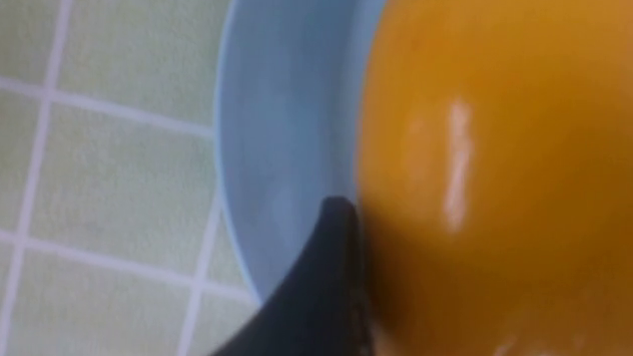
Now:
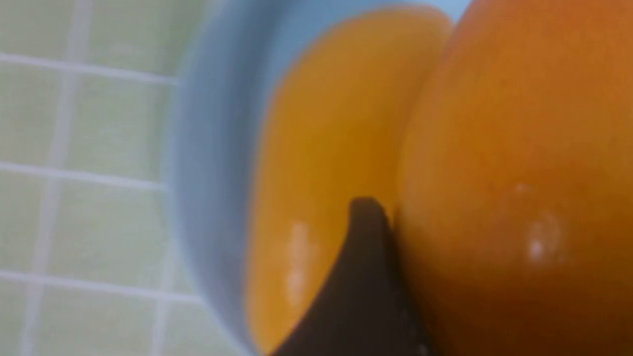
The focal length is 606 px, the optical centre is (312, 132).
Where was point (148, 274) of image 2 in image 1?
[179, 252]
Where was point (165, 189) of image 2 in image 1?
[213, 135]
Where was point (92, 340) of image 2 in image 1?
[95, 333]
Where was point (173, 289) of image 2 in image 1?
[212, 276]
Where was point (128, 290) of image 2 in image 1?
[150, 270]
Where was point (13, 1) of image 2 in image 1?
out of view
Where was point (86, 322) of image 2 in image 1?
[88, 307]
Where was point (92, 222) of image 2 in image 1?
[107, 171]
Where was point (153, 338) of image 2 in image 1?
[179, 340]
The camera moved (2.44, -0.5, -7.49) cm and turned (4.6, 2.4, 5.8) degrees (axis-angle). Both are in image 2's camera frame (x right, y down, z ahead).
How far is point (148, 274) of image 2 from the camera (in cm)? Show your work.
Match in image 1: (179, 252)
Lens distortion: small
Without the rotation = (179, 252) rotated by (-4.6, -2.4, -5.8) degrees = (165, 320)
Shift in y = 320 - 274 = 46 px
Pixels from centre = 320 - 132 = 188 px
Depth = (focal length * move down - pixels from centre * move ahead) / shift = (606 * (-0.5) - 188 * (-7.49)) / 46 = (-303 - (-1408.12)) / 46 = 1105.12 / 46 = 24.0 cm
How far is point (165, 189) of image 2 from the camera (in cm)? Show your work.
Match in image 1: (213, 135)
Lens distortion: small
Without the rotation = (213, 135) rotated by (-4.6, -2.4, -5.8) degrees = (190, 195)
Shift in x = 190 - 165 = 25 px
Pixels from centre = 190 - 312 = -122 px
Depth = (focal length * move right - pixels from centre * move ahead) / shift = (606 * 2.44 - (-122) * (-7.49)) / 25 = (1478.64 - 913.78) / 25 = 564.86 / 25 = 22.6 cm
